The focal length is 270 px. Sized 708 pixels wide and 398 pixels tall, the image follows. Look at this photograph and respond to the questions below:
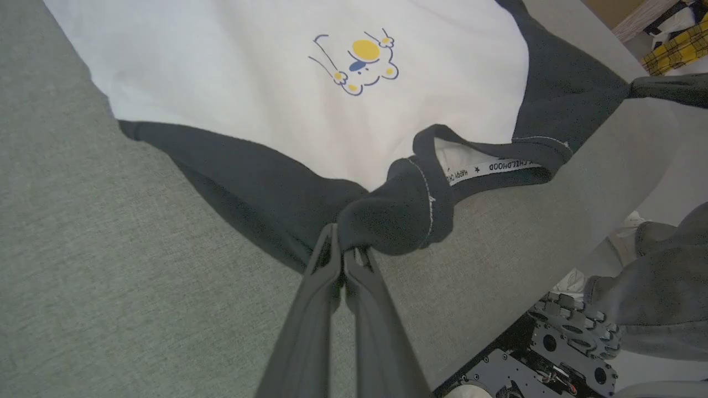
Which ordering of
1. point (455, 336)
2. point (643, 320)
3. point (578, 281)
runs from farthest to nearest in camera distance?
point (578, 281) > point (643, 320) > point (455, 336)

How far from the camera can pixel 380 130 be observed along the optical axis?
0.21 metres

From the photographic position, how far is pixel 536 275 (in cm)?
23.0

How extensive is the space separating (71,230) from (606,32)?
0.67 metres

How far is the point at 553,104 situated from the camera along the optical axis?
20.9 cm

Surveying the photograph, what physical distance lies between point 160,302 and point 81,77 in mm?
161

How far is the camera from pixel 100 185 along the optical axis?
0.15 m

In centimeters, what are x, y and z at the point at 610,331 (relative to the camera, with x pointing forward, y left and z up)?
(39.8, -39.8, -21.4)

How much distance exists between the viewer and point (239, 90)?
0.18 m

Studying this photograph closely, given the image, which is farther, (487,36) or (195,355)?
(487,36)

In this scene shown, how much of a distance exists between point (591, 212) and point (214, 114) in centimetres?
34.6

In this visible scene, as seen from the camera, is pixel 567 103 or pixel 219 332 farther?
pixel 567 103

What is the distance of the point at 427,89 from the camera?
23.0cm

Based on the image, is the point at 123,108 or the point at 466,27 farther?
the point at 466,27

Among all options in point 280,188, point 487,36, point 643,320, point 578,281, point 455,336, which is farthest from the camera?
point 578,281

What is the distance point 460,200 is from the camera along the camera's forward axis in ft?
0.73

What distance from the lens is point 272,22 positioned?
214 mm

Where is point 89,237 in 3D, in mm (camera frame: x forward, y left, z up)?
(142, 143, -24)

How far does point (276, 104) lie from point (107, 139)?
105mm

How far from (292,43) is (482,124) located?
0.17m

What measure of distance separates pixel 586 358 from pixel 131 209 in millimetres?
606

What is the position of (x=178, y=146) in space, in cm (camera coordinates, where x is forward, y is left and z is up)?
(15.2, 9.8, 2.6)

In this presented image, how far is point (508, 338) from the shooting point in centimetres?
42.6
